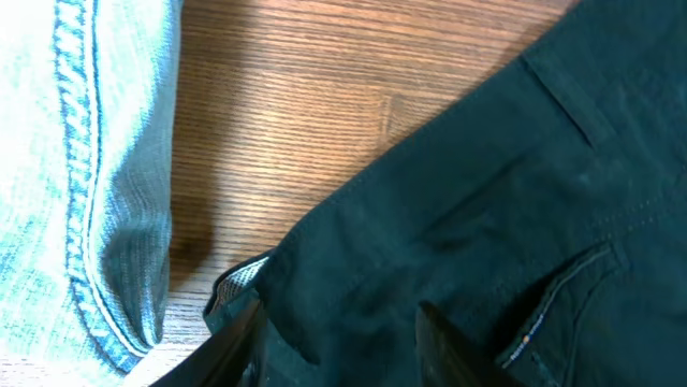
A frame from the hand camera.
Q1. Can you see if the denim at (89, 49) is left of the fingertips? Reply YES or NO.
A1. YES

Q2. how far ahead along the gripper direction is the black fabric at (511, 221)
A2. About 7 centimeters along the axis.

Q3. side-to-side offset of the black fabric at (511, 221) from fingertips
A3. That's 8 centimeters right.

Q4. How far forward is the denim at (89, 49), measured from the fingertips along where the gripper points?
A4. Around 3 centimeters forward.

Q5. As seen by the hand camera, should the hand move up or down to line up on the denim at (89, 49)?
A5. It has to go up to point at the denim at (89, 49).

